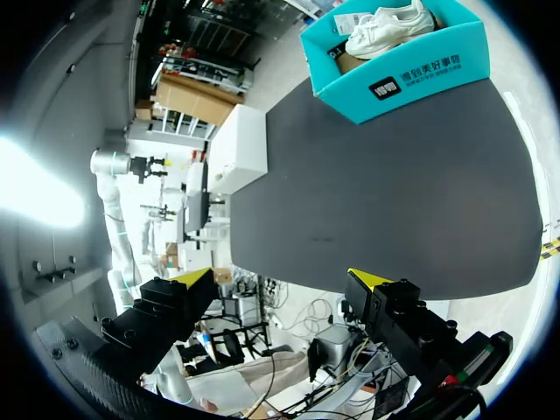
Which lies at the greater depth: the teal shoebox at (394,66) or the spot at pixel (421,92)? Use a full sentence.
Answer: Looking at the teal shoebox at (394,66) and the spot at pixel (421,92), the one further back is the spot at pixel (421,92).
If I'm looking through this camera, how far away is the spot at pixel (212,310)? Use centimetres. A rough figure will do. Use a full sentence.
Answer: Seen from the camera, the spot at pixel (212,310) lies at a depth of 195 cm.
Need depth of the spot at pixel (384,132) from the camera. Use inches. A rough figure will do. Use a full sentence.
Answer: From where the picture was taken, the spot at pixel (384,132) is about 14 in away.
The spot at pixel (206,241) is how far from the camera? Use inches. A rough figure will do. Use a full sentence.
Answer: From the lens, the spot at pixel (206,241) is about 151 in away.
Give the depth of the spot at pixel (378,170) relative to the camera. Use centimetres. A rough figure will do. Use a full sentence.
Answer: The spot at pixel (378,170) sits 36 cm from the camera.
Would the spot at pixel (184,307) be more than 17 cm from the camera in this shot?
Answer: nope
